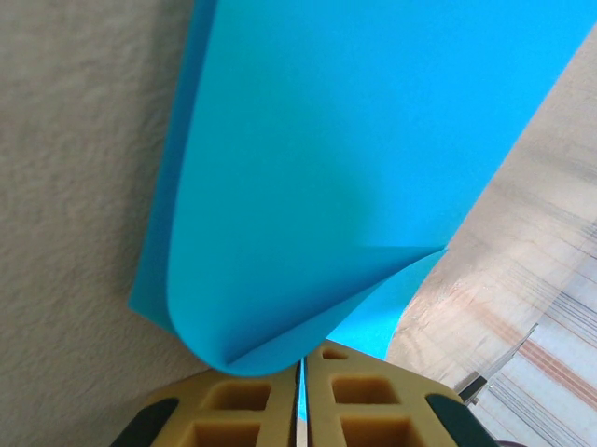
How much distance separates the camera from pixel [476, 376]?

17.9 inches

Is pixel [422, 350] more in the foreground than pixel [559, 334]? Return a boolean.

True

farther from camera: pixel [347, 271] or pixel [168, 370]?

Pixel [347, 271]

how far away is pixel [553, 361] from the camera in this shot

23.8 inches

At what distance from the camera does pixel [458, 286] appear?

6.3 inches

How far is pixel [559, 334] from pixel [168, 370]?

28.3 inches

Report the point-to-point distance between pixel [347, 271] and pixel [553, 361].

27.8 inches

